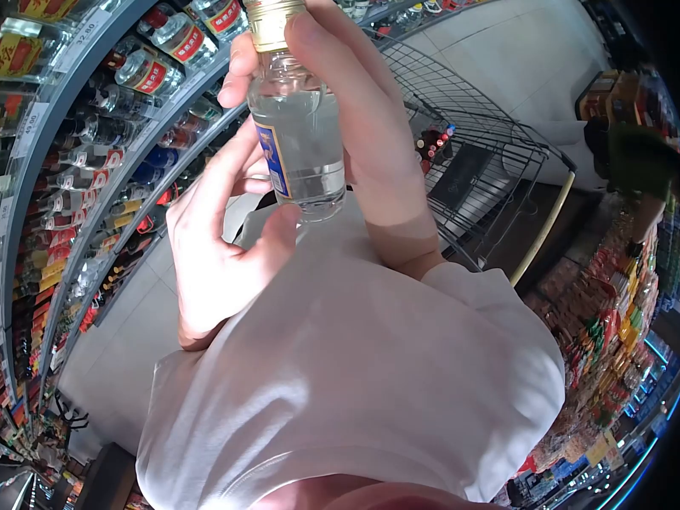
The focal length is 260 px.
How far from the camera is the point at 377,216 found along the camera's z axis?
0.868 ft

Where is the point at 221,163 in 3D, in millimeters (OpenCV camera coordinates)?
(-69, -55, 136)

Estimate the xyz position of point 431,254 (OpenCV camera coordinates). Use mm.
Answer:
(135, -1, 368)

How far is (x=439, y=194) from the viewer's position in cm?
86.5

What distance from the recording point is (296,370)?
195 mm

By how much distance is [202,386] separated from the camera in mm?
208

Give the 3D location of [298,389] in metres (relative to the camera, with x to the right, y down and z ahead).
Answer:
(-0.029, 0.105, 0.182)

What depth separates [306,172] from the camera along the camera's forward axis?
16.2 centimetres

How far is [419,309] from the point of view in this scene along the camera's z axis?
9.12 inches

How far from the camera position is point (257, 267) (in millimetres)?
160

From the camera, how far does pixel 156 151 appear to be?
62.2 centimetres

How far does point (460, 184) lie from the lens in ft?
2.630
